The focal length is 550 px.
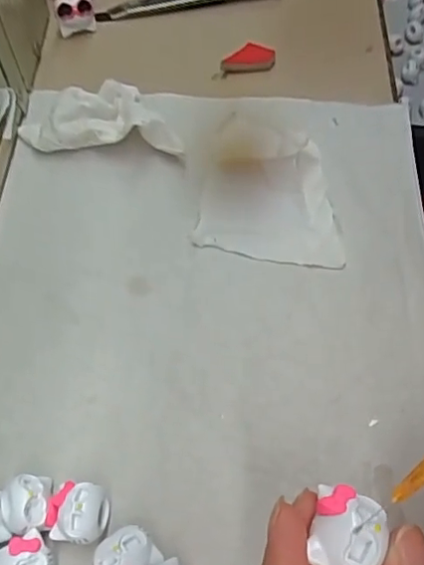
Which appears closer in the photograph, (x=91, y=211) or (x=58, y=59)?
(x=91, y=211)

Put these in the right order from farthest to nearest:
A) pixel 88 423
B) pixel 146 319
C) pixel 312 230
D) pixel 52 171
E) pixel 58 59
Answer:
1. pixel 58 59
2. pixel 52 171
3. pixel 312 230
4. pixel 146 319
5. pixel 88 423

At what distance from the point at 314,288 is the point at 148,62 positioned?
0.249 m

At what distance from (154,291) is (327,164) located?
13.0cm

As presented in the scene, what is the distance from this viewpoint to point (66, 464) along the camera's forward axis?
0.816 ft

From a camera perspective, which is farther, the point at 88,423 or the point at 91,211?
the point at 91,211

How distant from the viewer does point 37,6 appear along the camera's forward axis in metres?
0.452

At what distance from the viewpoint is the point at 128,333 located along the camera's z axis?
287mm

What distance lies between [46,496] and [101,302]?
0.109m

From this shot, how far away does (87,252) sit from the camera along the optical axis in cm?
32.0

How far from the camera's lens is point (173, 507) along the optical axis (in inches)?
9.20

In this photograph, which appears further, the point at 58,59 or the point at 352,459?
the point at 58,59

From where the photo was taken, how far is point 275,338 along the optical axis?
280 millimetres

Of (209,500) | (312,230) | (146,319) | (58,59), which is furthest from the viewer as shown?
(58,59)

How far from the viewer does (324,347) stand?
0.904 ft

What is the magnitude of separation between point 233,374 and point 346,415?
59mm

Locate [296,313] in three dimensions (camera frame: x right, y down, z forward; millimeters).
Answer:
(43, 18, 287)

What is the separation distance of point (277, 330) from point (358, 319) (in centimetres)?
4.2

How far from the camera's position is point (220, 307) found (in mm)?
296

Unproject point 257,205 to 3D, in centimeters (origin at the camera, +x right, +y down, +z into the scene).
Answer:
(2.6, -4.0, 33.5)

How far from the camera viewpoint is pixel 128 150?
14.27 inches

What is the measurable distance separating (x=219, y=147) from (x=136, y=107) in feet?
0.171

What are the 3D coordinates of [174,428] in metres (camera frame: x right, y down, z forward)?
(-0.018, 0.070, 0.256)
